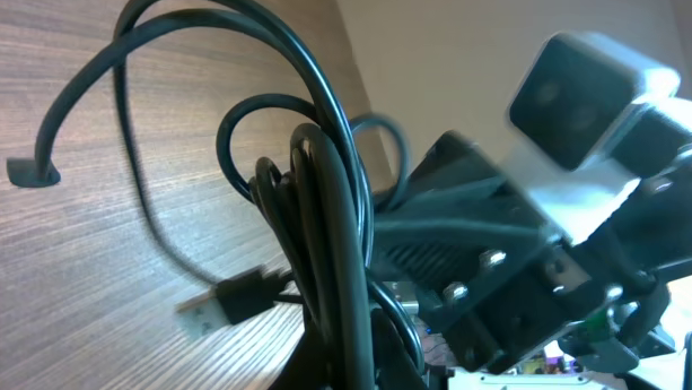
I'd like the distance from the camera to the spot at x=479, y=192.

About 5.6 in.

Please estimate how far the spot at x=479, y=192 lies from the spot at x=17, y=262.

About 11.7 in.

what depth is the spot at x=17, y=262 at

About 9.8 in.

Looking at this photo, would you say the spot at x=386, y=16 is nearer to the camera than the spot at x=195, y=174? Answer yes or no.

No.

